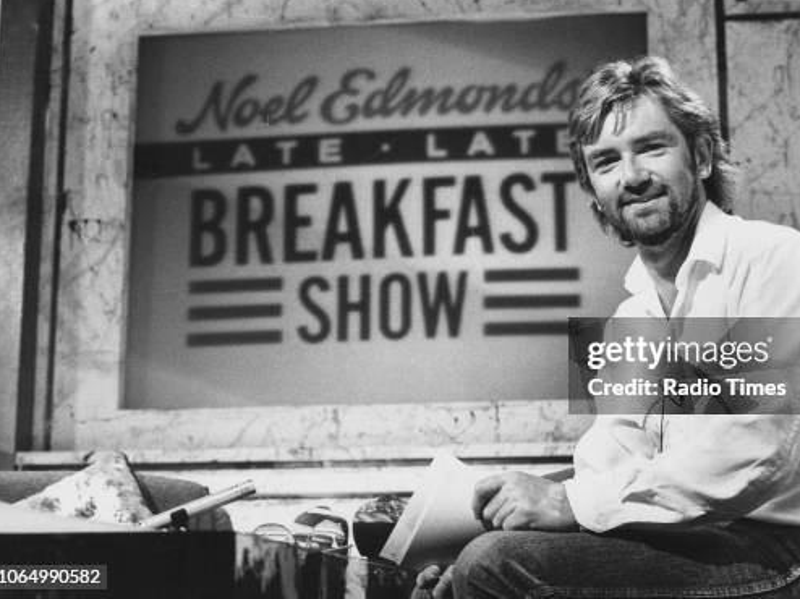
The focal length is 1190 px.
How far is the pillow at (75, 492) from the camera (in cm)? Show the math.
Opposite edges: (16, 502), (152, 516)
Physical size ≈ 30.8 cm
Size in pixels = √((152 − 16)² + (516 − 502)²) = 137 px
Distance from the camera = focal length × physical size ÷ size in pixels = 1190 × 30.8 ÷ 137 = 267.5 cm
